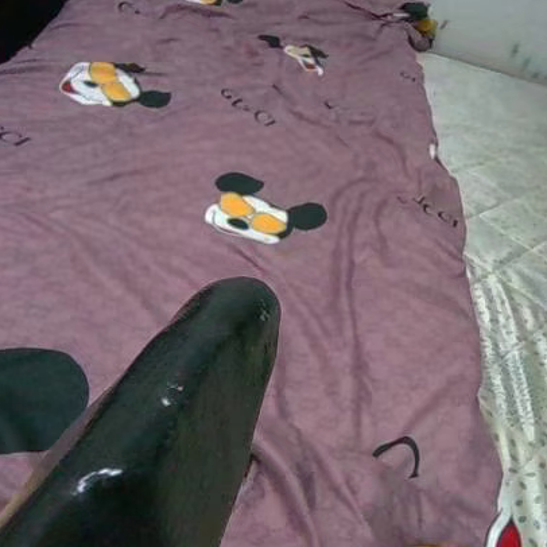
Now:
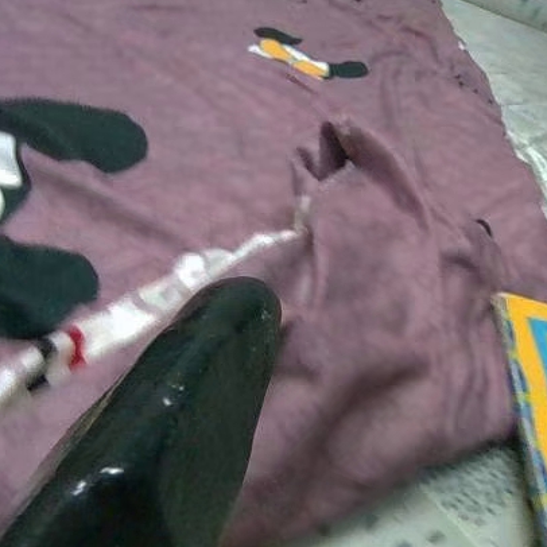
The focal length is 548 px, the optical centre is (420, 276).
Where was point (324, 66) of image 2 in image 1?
[283, 216]
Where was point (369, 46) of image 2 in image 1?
[334, 174]
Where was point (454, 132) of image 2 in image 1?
[405, 295]
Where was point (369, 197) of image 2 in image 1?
[266, 515]
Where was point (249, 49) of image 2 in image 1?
[208, 213]
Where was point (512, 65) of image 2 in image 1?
[492, 147]
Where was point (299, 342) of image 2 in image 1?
out of view
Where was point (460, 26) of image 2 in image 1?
[442, 100]
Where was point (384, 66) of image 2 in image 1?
[345, 204]
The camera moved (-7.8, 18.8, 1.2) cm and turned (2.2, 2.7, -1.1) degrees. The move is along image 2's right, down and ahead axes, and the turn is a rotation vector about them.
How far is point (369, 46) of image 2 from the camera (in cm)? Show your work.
Same point in image 1: (334, 174)
Lens distortion: small
Corrected for the turn = (334, 174) rotated by (-2.2, -2.7, 1.1) degrees = (310, 193)
Shift in y = 193 - 46 = 147 px
Pixels from centre = 193 - 276 = -83 px
Depth = (focal length * move down - pixels from centre * move ahead) / shift = (548 * 18.8 - (-83) * 1.2) / 147 = (10302.4 - (-99.6)) / 147 = 10402 / 147 = 70.8 cm
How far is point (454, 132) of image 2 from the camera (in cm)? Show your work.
Same point in image 1: (405, 295)
Lens distortion: small
Corrected for the turn = (405, 295) rotated by (-2.2, -2.7, 1.1) degrees = (378, 316)
Shift in y = 316 - 132 = 184 px
Pixels from centre = 316 - 276 = 40 px
Depth = (focal length * move down - pixels from centre * move ahead) / shift = (548 * 18.8 - 40 * 1.2) / 184 = (10302.4 - 48) / 184 = 10254.4 / 184 = 55.7 cm
